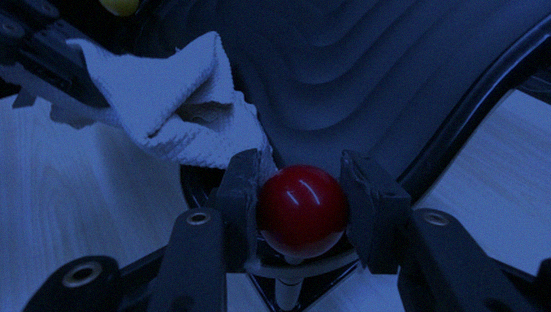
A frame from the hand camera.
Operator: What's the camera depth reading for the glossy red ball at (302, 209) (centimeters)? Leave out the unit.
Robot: 8.2
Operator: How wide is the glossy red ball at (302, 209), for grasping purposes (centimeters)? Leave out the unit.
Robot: 2.8
